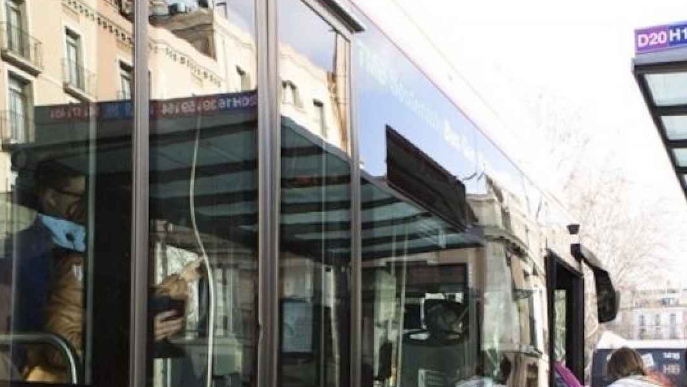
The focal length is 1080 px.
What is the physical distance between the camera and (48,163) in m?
2.28

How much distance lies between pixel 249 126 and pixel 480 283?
103 inches

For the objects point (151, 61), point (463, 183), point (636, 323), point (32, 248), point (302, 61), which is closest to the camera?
point (32, 248)

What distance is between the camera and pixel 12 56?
2192 mm

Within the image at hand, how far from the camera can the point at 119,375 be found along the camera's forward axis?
2373mm

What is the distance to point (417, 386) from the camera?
4.40 m

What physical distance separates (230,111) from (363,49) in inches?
47.0

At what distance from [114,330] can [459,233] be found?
2979 mm

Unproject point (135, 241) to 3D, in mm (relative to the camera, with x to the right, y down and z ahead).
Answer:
(-474, 109, 2471)

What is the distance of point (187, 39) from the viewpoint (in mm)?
2844

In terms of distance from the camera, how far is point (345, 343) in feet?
12.0

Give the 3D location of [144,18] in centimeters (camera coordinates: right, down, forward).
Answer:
(-48, -42, 263)

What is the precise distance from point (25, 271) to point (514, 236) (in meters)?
4.47

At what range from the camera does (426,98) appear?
16.2ft

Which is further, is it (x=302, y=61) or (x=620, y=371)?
(x=620, y=371)

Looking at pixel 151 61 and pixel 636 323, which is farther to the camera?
pixel 636 323

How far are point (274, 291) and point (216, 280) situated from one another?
11.8 inches

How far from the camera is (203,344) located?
109 inches

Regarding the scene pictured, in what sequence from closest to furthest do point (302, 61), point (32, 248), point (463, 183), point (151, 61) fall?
1. point (32, 248)
2. point (151, 61)
3. point (302, 61)
4. point (463, 183)

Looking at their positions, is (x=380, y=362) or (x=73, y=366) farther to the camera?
(x=380, y=362)

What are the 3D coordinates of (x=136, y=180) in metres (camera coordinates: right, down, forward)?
(-0.48, -0.03, 2.50)

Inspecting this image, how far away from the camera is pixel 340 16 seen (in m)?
3.84

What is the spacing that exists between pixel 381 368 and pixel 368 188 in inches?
26.3
